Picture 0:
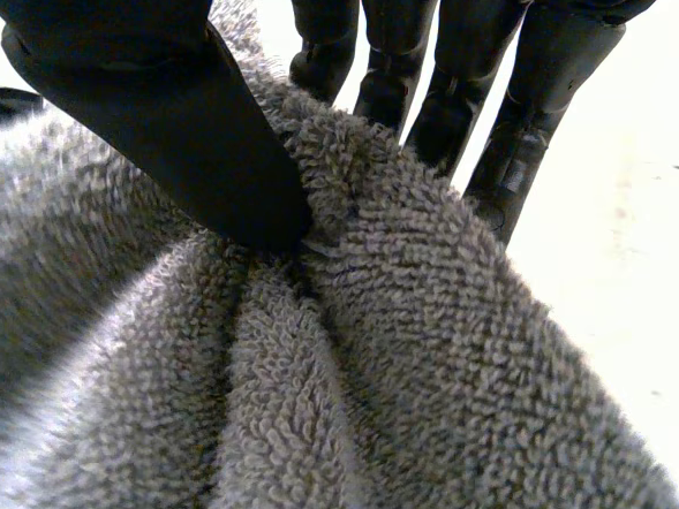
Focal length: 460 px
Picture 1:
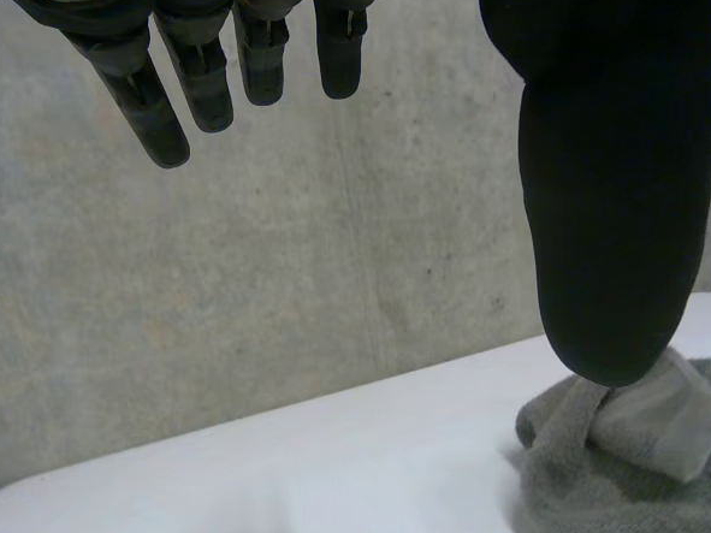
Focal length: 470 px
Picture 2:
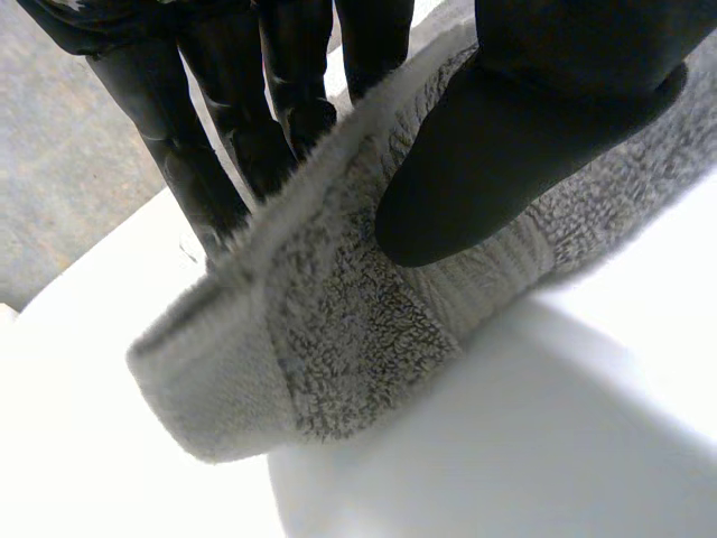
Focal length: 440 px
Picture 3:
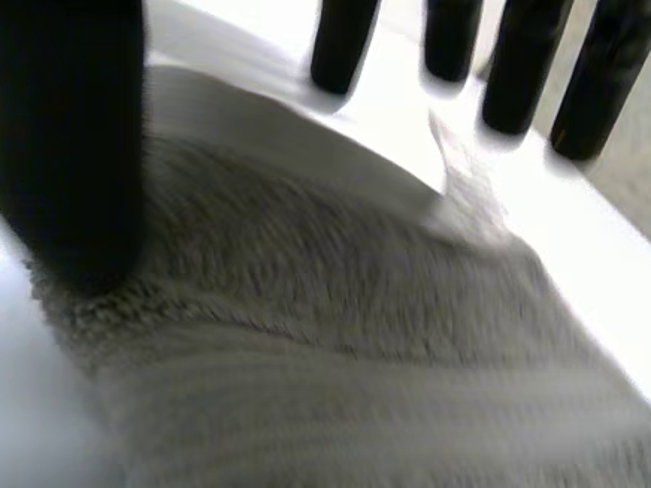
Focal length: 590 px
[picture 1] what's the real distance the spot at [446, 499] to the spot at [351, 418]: 0.212 m
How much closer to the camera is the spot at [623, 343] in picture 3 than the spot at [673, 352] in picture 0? 0.169 m
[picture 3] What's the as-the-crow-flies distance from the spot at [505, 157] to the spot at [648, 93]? 0.230 m
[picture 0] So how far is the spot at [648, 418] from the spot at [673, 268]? 0.181 m
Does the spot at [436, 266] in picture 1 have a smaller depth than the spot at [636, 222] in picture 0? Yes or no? No
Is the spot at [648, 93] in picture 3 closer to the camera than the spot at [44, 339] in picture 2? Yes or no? No
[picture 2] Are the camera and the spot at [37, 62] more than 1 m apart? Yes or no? No
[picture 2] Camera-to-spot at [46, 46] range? 0.525 m
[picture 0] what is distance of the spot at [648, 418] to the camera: 0.541 m
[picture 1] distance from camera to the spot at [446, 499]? 0.445 m
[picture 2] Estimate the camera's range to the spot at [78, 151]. 0.572 m
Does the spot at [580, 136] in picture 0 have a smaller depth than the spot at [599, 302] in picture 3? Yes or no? No
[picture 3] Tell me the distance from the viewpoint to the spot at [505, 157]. 0.555 m
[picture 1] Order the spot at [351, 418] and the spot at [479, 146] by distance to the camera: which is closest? The spot at [351, 418]
